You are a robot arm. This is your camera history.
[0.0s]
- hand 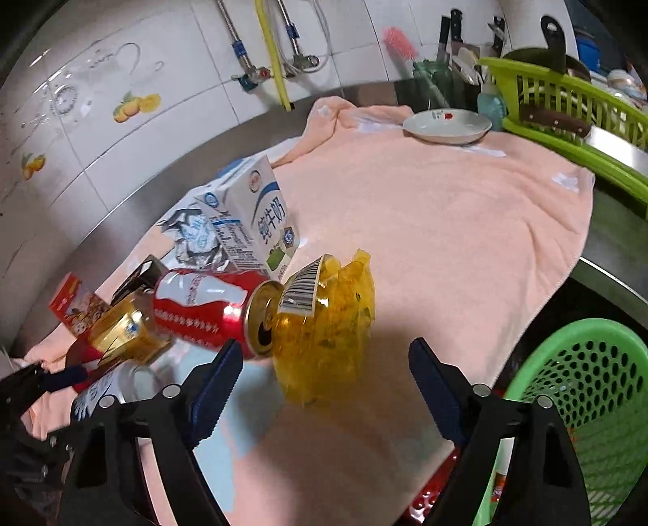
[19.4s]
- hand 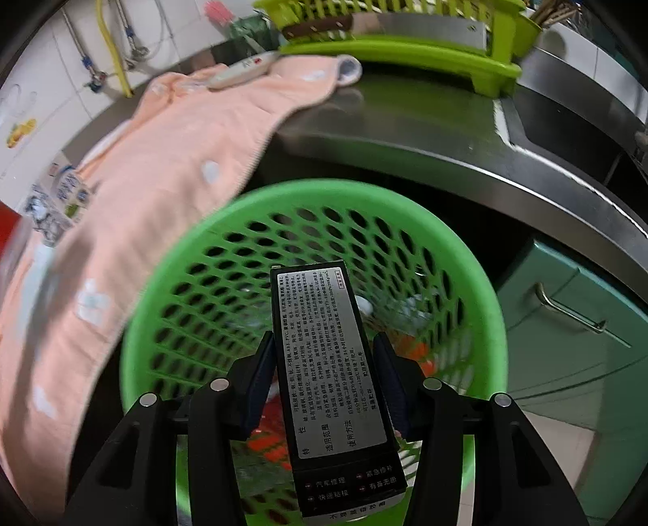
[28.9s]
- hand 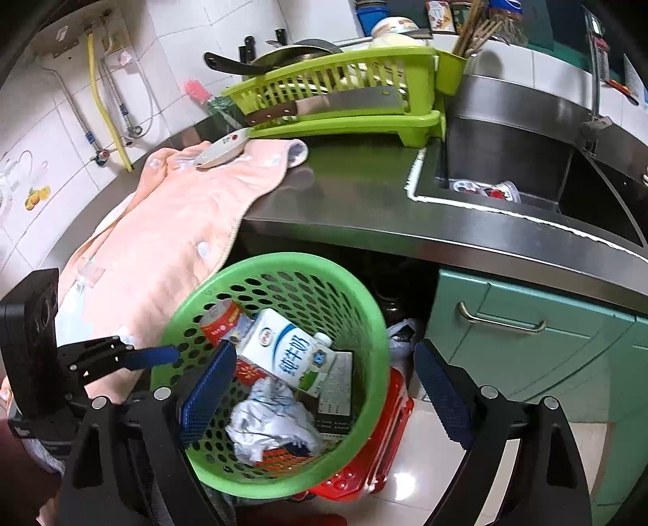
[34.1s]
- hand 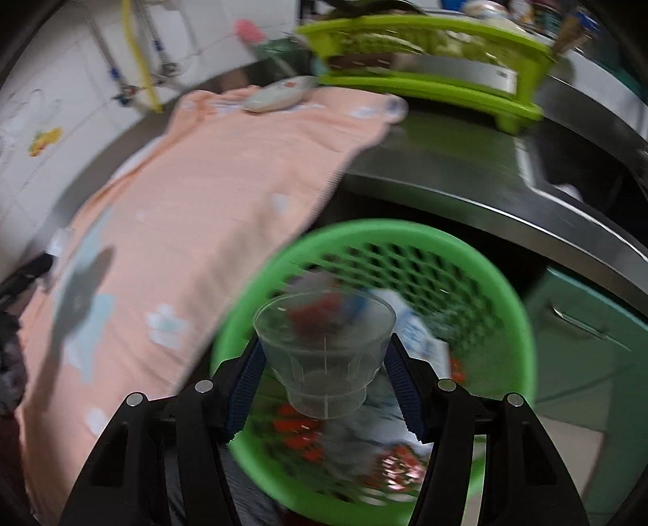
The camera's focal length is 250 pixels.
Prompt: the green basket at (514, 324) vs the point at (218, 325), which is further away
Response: point at (218, 325)

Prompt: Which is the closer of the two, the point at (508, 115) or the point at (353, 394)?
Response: point at (353, 394)

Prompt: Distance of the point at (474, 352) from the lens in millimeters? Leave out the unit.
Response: 221

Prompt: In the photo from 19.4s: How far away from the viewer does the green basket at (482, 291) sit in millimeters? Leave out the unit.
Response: 128

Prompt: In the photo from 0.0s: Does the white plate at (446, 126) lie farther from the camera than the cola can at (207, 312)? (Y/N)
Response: Y

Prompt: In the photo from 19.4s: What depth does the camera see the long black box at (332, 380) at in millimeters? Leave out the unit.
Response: 94

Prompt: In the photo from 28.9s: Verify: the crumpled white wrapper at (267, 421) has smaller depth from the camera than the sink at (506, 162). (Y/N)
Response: Y

